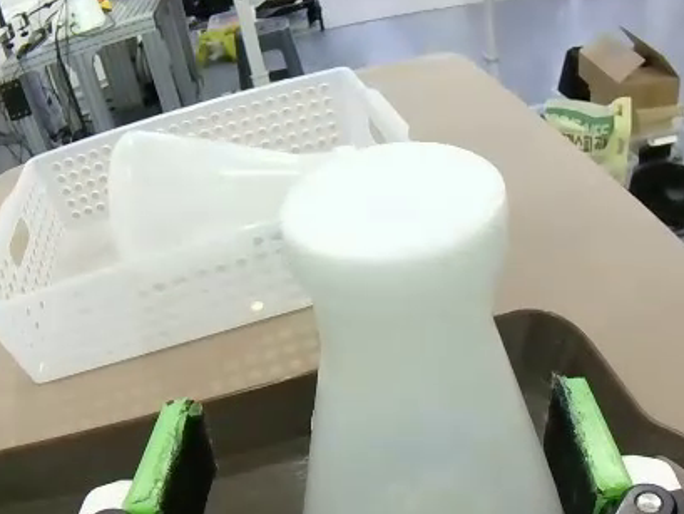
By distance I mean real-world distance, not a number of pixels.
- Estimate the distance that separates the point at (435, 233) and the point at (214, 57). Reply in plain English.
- Roughly 12 ft.
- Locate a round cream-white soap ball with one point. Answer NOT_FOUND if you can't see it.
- NOT_FOUND
